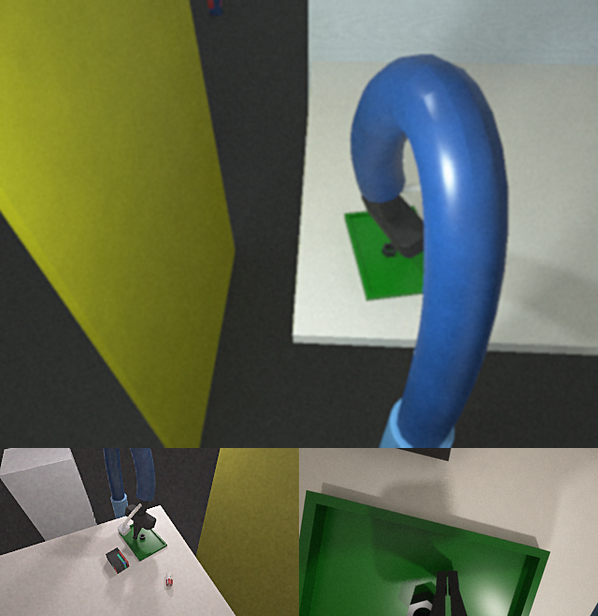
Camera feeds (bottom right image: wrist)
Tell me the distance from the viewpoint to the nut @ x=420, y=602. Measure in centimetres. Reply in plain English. Estimated at 10.0 centimetres.
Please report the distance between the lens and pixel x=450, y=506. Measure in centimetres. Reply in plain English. Roughly 11.0 centimetres from the viewpoint.
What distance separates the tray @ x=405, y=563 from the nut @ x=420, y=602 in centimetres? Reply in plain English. The distance is about 3.5 centimetres.
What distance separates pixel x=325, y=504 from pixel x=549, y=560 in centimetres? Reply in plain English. Roughly 20.4 centimetres.
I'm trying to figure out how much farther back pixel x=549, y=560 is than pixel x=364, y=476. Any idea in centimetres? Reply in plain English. 2.3 centimetres, approximately.
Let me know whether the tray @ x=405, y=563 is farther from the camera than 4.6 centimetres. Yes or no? Yes
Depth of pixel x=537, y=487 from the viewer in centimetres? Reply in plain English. Close to 11.5 centimetres.
